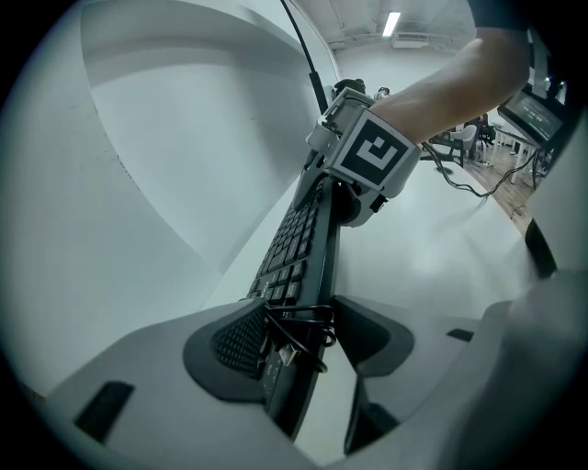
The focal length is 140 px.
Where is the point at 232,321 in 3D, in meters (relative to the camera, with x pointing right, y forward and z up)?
(-0.038, 0.070, -0.054)

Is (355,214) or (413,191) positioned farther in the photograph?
(413,191)

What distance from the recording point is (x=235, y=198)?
498mm

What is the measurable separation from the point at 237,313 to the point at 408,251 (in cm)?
24.7

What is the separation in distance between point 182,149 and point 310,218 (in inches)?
17.73

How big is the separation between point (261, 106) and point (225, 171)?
0.435 meters

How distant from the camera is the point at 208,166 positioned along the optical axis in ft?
1.278

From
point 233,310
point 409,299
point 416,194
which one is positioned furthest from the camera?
point 416,194

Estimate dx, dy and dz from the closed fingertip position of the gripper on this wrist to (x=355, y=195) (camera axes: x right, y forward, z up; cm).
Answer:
(5.5, 3.1, 9.3)

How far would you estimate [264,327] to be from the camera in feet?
0.337

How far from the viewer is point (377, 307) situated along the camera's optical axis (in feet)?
0.253

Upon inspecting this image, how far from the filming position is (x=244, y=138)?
1.653ft

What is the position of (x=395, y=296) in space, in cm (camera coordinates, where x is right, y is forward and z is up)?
(13.1, 15.0, -8.6)

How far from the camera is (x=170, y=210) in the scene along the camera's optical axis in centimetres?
30.2

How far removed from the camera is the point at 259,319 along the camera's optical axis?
0.321 feet

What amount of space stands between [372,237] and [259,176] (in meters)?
0.544

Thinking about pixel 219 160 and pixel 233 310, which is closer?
pixel 233 310

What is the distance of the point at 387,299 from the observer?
0.152 meters

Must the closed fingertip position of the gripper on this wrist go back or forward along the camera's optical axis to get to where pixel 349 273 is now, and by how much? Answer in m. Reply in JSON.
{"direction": "forward", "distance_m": 0.088}

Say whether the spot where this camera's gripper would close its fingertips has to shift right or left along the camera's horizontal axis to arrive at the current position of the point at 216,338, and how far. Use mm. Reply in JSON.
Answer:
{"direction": "left", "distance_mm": 50}

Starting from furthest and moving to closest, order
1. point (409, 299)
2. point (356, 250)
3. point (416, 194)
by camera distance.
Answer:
1. point (416, 194)
2. point (356, 250)
3. point (409, 299)

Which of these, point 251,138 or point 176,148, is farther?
point 251,138

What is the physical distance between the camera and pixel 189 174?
33.9 cm

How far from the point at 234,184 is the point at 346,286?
19.96 inches

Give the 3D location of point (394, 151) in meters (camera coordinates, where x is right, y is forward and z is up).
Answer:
(0.084, 0.094, 0.069)

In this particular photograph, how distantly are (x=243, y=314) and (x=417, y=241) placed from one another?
272mm

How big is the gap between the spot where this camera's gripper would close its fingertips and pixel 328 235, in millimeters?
57
